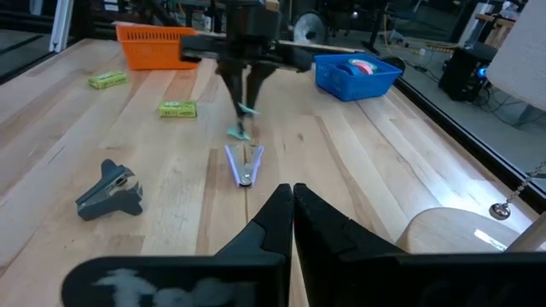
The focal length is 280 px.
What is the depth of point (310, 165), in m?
0.354
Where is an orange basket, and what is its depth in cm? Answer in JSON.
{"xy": [150, 43], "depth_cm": 50.2}
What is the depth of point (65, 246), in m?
0.222
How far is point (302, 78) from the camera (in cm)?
59.8
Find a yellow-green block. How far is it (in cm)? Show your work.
Location: (173, 109)
Edge pixels: (158, 109), (196, 109)
Size in pixels = 196 - 158 = 38 px
Actual size ≈ 5.3 cm
Depth = focal length × actual size / size in pixels = 280 × 5.3 / 38 = 39.1 cm
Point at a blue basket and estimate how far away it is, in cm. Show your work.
Location: (351, 88)
Edge pixels: (315, 79), (397, 75)
Size in pixels = √((397 - 315)² + (79 - 75)²) = 82 px
Actual size ≈ 15.9 cm
Depth = focal length × actual size / size in pixels = 280 × 15.9 / 82 = 54.3 cm
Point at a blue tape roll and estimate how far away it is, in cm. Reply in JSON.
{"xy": [350, 68], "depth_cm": 52.8}
